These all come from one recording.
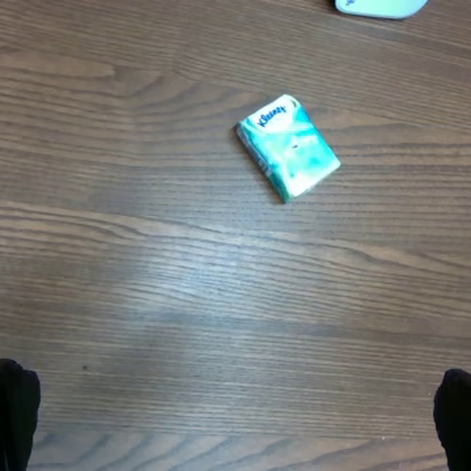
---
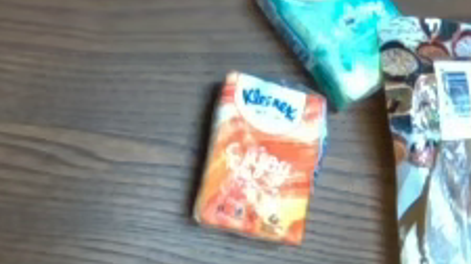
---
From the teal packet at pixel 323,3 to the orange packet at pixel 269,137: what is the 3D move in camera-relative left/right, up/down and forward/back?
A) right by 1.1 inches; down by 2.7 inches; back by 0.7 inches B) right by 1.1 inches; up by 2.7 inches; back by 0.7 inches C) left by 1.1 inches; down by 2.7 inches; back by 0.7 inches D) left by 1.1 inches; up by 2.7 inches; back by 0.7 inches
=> C)
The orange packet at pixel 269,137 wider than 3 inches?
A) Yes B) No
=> B)
